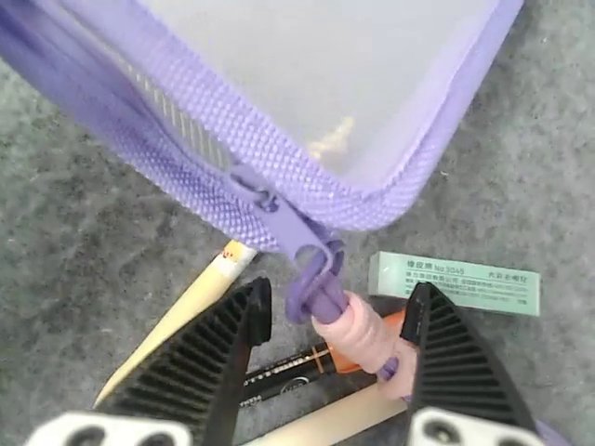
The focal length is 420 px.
The surface at 362,36 appears at a camera distance of 0.19 m.
In this image, the depth of the surface at 509,381 is roughly 0.09 m.
For the surface at 506,101 versus the surface at 289,169, the deeper object is the surface at 506,101.
